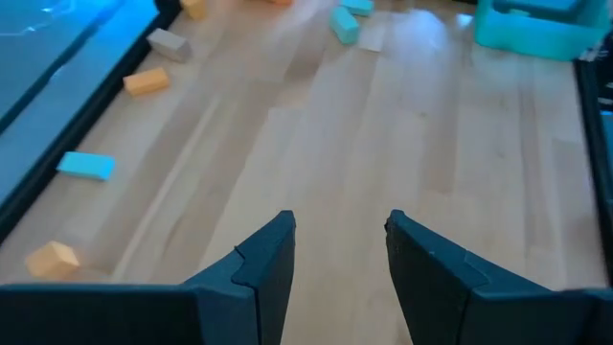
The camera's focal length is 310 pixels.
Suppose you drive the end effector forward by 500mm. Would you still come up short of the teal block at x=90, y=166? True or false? False.
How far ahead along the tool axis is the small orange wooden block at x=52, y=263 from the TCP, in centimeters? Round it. About 18cm along the axis.
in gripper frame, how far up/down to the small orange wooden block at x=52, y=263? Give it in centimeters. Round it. Move the gripper 15cm down.
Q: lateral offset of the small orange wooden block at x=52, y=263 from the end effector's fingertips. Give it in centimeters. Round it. Should be 29cm left.
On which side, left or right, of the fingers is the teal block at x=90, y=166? Confirmed: left.
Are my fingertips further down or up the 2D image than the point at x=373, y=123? In the 2D image, the fingertips appear further down.
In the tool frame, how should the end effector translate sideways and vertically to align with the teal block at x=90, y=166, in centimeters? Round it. You'd move 30cm left and 7cm down.
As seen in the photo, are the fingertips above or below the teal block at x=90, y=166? The fingertips appear below the teal block at x=90, y=166 in the photo.
